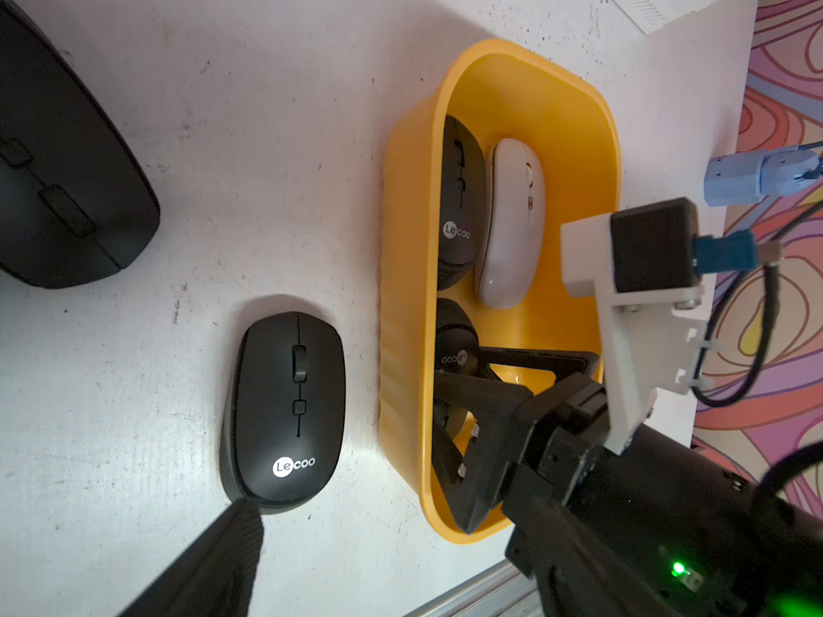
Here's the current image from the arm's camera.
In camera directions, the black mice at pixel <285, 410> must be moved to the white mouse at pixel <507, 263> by 13.0 centimeters right, 7.6 centimeters up and 7.8 centimeters forward.
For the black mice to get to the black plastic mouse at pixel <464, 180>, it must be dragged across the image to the right.
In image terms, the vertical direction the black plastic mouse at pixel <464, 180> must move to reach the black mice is down.
